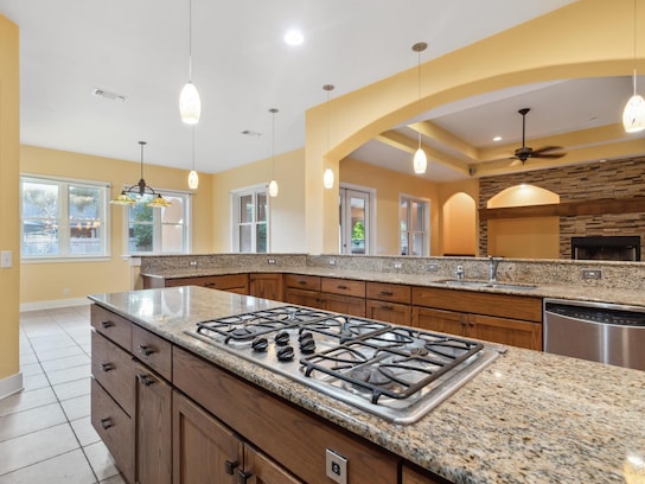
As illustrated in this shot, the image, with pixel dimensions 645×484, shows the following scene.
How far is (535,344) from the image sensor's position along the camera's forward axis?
2243 millimetres

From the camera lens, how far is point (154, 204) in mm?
5466

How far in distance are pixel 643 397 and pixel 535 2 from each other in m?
2.88

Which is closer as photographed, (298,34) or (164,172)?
(298,34)

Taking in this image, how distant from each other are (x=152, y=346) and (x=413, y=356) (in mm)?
1035

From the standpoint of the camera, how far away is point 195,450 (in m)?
1.09

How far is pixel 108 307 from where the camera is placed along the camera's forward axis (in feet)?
5.57

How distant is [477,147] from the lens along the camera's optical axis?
643 centimetres

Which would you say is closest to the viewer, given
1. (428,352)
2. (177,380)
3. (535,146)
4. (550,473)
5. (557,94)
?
(550,473)

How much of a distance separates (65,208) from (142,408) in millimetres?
6355

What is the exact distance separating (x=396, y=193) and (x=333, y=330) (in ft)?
20.4

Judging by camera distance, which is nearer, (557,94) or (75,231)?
(557,94)

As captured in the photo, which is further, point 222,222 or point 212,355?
point 222,222

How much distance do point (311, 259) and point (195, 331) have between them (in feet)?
10.8

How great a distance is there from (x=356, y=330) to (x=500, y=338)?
1682mm

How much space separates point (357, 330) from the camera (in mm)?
1216

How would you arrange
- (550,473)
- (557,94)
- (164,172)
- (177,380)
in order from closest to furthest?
(550,473) → (177,380) → (557,94) → (164,172)

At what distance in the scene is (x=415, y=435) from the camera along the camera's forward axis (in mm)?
578

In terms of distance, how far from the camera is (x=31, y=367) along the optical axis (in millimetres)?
3222

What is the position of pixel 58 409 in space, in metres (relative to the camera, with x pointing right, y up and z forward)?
(-1.95, -1.24, 2.44)

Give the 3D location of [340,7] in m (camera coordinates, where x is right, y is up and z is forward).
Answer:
(0.14, 1.78, 2.53)

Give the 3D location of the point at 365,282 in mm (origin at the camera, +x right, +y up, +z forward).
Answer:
(422, -400, 3224)

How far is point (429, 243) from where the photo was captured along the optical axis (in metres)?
8.12
